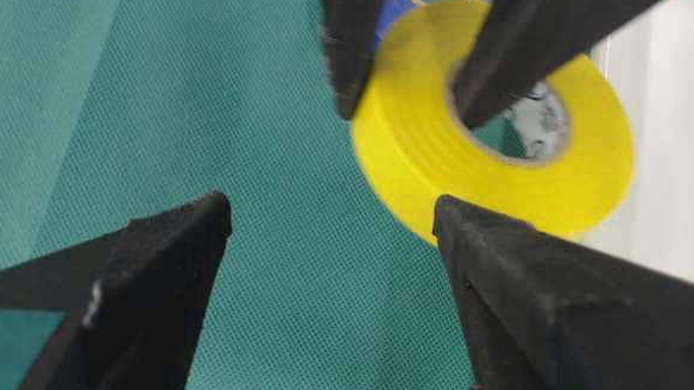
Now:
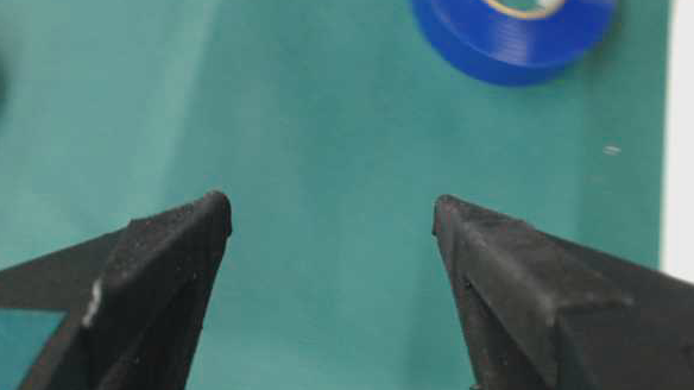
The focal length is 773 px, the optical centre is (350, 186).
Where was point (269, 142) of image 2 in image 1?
[175, 144]
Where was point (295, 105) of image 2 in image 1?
[204, 105]
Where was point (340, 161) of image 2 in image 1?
[251, 164]
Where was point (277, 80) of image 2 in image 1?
[185, 78]
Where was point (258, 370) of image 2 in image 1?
hidden
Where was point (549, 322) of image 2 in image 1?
on the gripper
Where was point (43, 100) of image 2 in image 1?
out of view
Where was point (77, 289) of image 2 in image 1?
on the gripper
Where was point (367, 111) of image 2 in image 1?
[281, 111]
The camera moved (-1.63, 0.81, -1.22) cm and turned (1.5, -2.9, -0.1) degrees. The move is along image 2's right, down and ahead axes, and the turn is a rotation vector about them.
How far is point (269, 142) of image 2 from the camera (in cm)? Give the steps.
In image 1: (175, 144)
Lens distortion: small
Without the rotation = (175, 144) rotated by (-1.5, 2.9, 0.1) degrees = (216, 164)
Shift in x = 216 - 269 = -53 px
Pixels from centre = 216 - 350 = -134 px
Depth = (focal length * move right - pixels from centre * move ahead) / shift = (773 * (-1.63) - (-134) * (-1.22)) / (-53) = (-1259.99 - 163.48) / (-53) = -1423.47 / (-53) = 26.9 cm
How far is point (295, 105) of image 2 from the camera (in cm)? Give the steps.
In image 1: (204, 105)
Lens distortion: small
Without the rotation = (204, 105) rotated by (-1.5, 2.9, 0.1) degrees = (245, 126)
Shift in x = 245 - 295 = -50 px
Pixels from centre = 245 - 350 = -105 px
Depth = (focal length * move right - pixels from centre * move ahead) / shift = (773 * (-1.63) - (-105) * (-1.22)) / (-50) = (-1259.99 - 128.1) / (-50) = -1388.09 / (-50) = 27.8 cm
